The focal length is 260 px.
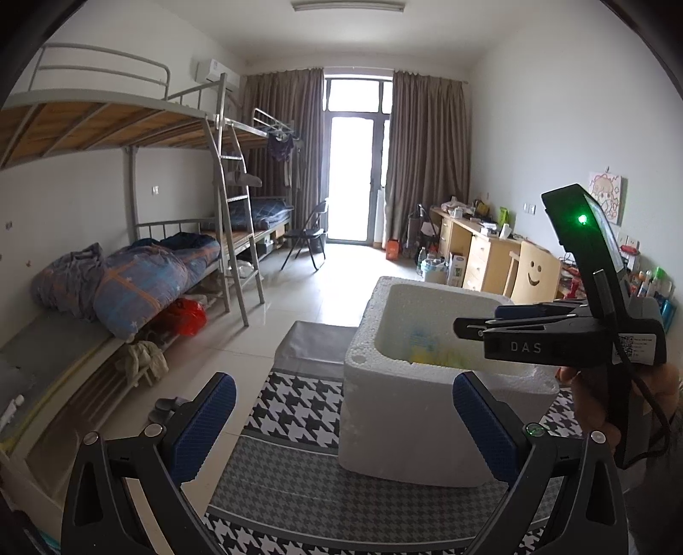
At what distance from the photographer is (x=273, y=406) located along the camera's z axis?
0.32 meters

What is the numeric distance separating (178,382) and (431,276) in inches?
91.39

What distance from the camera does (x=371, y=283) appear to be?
2638 mm

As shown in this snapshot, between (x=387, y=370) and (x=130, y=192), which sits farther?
(x=130, y=192)

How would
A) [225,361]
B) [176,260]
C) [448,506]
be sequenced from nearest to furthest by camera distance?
[448,506], [176,260], [225,361]

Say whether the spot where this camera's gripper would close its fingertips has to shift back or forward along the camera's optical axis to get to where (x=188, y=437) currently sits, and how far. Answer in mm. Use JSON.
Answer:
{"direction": "back", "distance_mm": 66}

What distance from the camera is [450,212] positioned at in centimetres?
260.7

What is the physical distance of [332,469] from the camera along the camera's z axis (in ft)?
0.79

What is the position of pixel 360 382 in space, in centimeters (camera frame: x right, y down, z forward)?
(1.2, 5.9, 17.5)

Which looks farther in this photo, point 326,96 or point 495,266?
point 326,96

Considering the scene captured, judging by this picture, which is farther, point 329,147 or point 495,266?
point 329,147

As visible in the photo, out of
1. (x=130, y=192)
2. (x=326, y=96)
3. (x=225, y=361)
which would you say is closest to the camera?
(x=225, y=361)

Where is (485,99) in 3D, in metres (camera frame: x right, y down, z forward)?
(1.798, -2.514, 2.260)

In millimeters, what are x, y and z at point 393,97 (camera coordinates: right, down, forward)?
(690, -2743, 2802)

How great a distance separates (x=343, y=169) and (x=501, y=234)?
2533 millimetres

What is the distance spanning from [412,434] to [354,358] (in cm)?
8.3

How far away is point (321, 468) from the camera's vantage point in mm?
241

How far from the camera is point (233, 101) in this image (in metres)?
2.75

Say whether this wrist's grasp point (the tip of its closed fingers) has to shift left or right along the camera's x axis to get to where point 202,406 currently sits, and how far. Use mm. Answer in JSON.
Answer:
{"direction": "left", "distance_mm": 50}

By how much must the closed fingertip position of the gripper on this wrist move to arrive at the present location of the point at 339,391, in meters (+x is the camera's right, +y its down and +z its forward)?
(-0.005, 0.098, 0.225)

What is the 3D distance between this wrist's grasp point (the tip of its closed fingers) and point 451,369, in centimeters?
8.6

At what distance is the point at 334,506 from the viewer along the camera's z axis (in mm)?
199

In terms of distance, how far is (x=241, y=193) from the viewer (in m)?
1.74

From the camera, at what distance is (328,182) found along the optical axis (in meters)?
3.47

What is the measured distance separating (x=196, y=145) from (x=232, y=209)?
0.97m

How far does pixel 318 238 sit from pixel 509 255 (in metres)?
2.26

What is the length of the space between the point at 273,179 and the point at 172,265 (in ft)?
9.25
